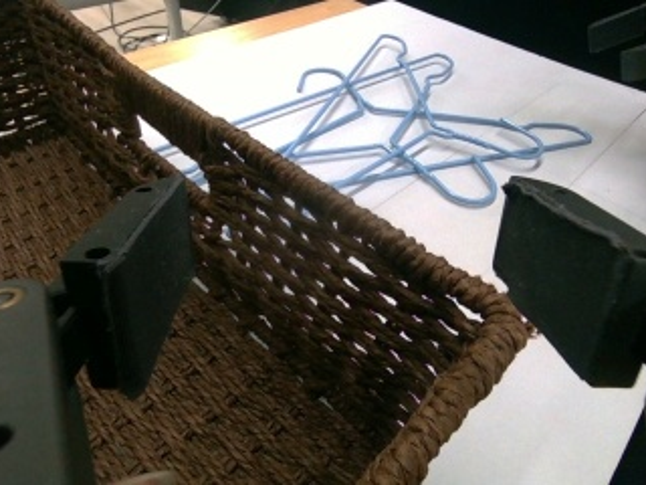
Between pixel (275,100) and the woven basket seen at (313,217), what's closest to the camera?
the woven basket seen at (313,217)

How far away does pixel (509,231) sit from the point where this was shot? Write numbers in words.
one hundred six millimetres

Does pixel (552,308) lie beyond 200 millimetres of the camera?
no

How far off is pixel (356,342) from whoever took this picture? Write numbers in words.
one hundred seventy-eight millimetres

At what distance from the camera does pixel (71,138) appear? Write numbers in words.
three hundred fifty-one millimetres

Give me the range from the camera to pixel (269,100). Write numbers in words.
four hundred thirty-three millimetres

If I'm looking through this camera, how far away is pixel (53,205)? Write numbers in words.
two hundred ninety-eight millimetres

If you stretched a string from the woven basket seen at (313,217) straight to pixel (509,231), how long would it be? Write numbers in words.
seventy-nine millimetres

